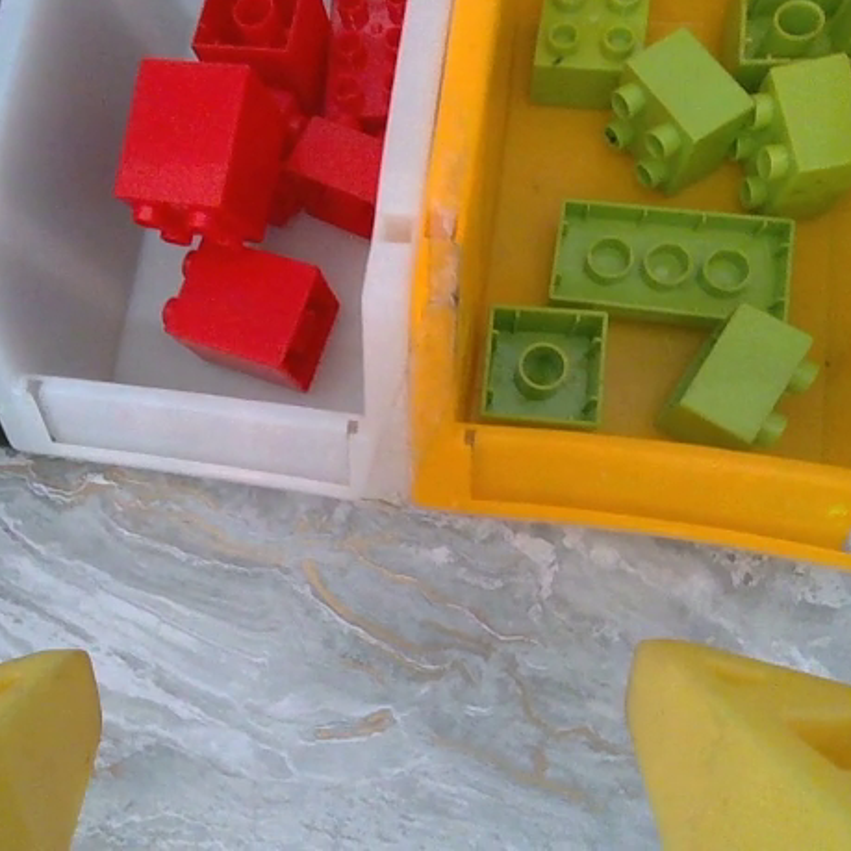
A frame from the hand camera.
### On which side of the white bin at x=52, y=284 do the gripper's jaws appear in the photo, left or right?
Right.

### From the gripper, is the orange bin at x=848, y=494 toward the right or left edge of the image?
Right.

### Which sideways move, left or right, gets the gripper away from the red lego at x=254, y=312?
Right.

### Is the light green brick at x=679, y=108 currently positioned right of the claw?
Yes.

